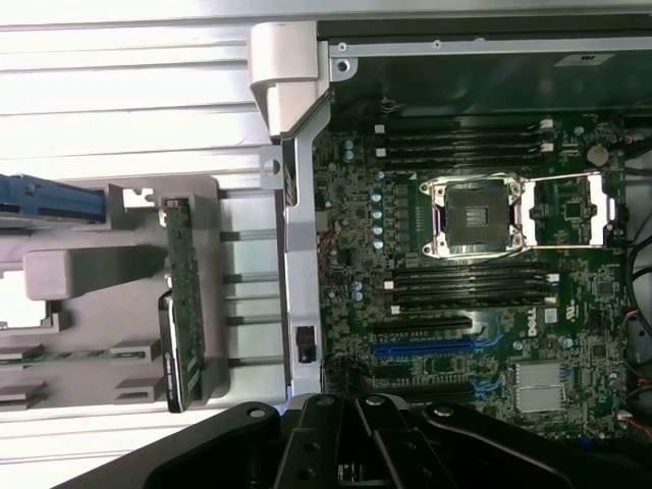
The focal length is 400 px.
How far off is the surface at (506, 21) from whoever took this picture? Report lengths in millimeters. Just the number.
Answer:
208
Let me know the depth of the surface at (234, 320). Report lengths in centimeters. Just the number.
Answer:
37.8
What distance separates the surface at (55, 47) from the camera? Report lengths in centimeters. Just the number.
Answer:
36.7
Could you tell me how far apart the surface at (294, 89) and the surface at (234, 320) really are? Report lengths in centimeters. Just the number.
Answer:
23.7
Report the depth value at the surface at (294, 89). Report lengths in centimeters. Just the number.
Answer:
20.9
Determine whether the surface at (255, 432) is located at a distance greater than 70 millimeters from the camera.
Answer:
yep
